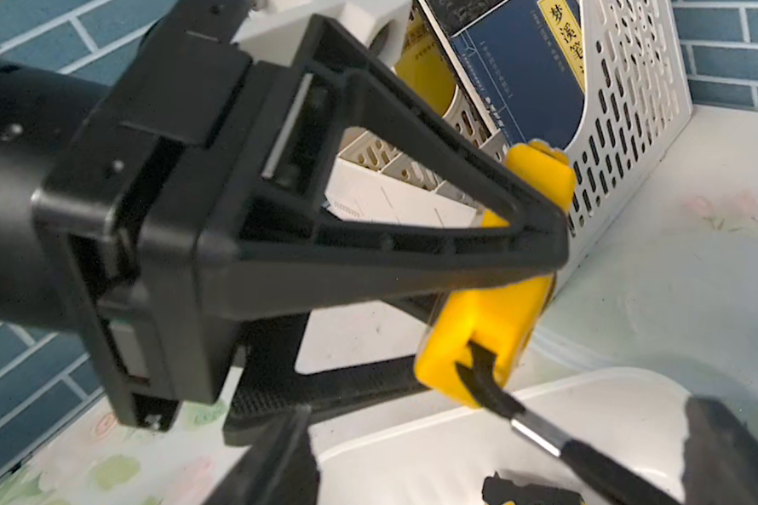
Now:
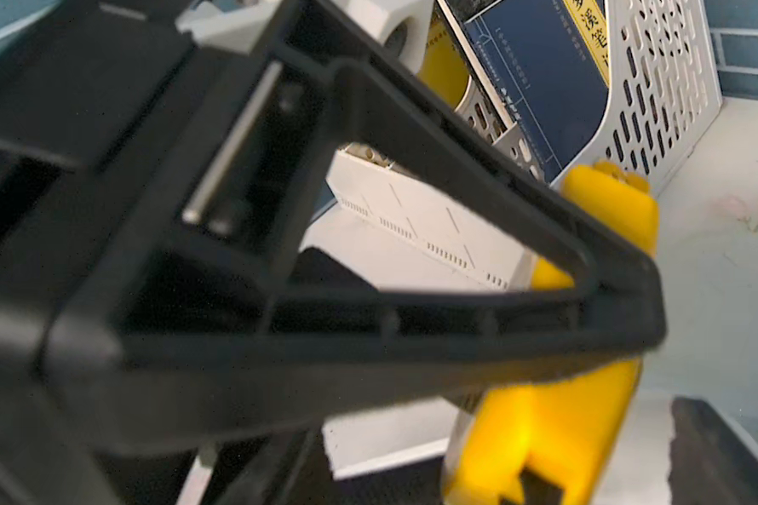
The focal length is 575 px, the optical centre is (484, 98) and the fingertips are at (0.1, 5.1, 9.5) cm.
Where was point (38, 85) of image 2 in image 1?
[158, 89]
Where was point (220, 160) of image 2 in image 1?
[280, 141]
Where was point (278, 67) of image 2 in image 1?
[310, 77]
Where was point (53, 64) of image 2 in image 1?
[164, 74]
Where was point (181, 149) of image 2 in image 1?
[256, 133]
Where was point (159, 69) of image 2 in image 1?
[232, 77]
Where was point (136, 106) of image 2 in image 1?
[222, 104]
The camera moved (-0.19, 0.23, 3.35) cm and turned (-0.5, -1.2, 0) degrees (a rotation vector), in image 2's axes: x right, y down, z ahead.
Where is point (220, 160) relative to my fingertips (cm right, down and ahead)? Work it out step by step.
Same point in image 1: (280, 141)
Lens distortion: small
Corrected for the turn = (280, 141) rotated by (0.5, 1.2, 0) degrees = (294, 136)
Disparity in x = 294 - 220 = 74 px
Pixels from centre = 294 - 484 = -190 px
Depth = (focal length * move right - pixels from centre * move ahead) / disparity = (575 * (-0.19) - (-190) * 3.35) / 74 = (-109.25 - (-636.5)) / 74 = 527.25 / 74 = 7.1 cm
Right of the camera = (x - centre x) * depth / focal length = (220 - 484) * 7.1 / 575 = -3.3 cm
Down from the camera = (y - centre y) * depth / focal length = (160 - 98) * 7.1 / 575 = 0.8 cm
Offset = (right, down, depth) - fingertips = (-3.3, 0.8, 7.1) - (0.1, 5.1, 9.5) = (-3.4, -4.3, -2.4) cm
If I closed now, would that point be between the fingertips? no
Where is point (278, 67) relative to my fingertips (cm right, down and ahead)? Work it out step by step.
Same point in image 1: (310, 77)
Lens distortion: small
Corrected for the turn = (310, 77) rotated by (0.5, 1.2, 0) degrees = (323, 72)
Disparity in x = 323 - 278 = 45 px
Pixels from centre = 323 - 484 = -161 px
Depth = (focal length * move right - pixels from centre * move ahead) / disparity = (575 * (-0.19) - (-161) * 3.35) / 45 = (-109.25 - (-539.35)) / 45 = 430.1 / 45 = 9.6 cm
Right of the camera = (x - centre x) * depth / focal length = (278 - 484) * 9.6 / 575 = -3.4 cm
Down from the camera = (y - centre y) * depth / focal length = (67 - 98) * 9.6 / 575 = -0.5 cm
Offset = (right, down, depth) - fingertips = (-3.4, -0.5, 9.6) - (0.1, 5.1, 9.5) = (-3.5, -5.6, 0.1) cm
If I closed now, would that point be between the fingertips? no
